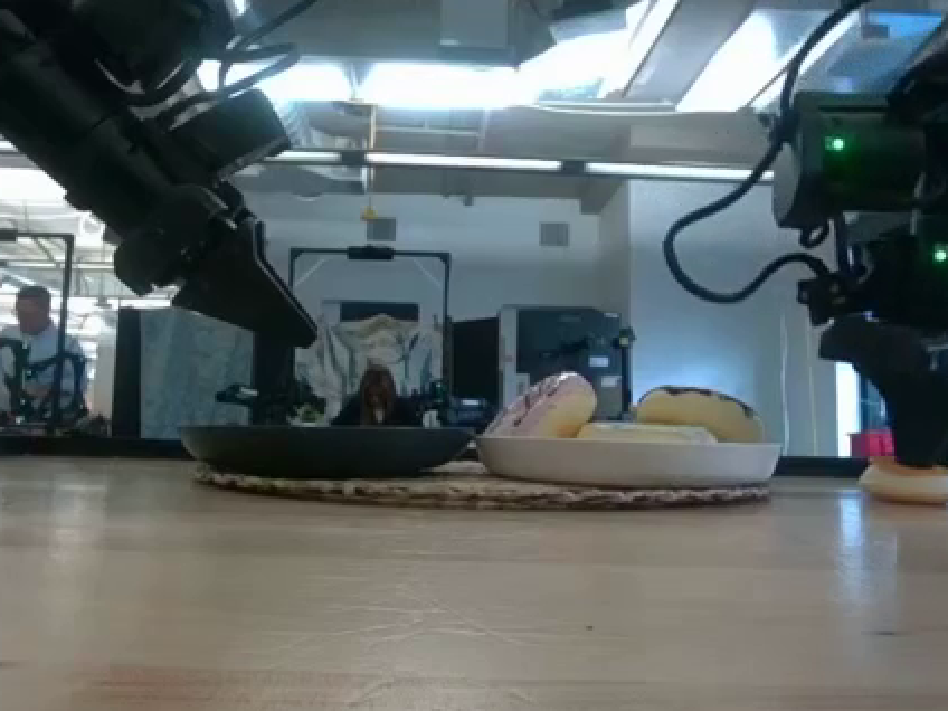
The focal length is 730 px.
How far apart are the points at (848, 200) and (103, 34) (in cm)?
40.8
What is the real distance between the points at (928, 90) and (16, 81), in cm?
47.3
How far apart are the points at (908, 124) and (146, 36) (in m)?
0.41
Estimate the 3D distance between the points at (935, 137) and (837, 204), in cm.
6.2
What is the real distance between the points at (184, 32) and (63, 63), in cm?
6.3
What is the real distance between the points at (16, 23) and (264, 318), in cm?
21.0
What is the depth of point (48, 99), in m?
0.37
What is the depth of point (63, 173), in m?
0.38
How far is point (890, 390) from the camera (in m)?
0.42
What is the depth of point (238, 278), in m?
0.39
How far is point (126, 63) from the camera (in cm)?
38.9
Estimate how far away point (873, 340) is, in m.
0.38
